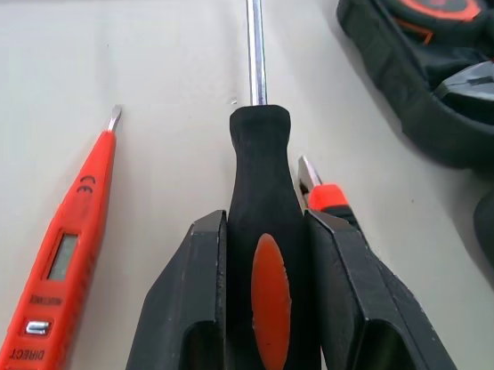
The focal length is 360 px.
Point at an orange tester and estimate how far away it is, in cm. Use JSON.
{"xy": [57, 273], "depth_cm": 10.7}
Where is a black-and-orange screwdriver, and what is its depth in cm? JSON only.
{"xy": [259, 248], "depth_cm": 8.1}
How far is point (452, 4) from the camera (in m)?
0.19
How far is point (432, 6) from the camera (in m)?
0.18
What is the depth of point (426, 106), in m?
0.15
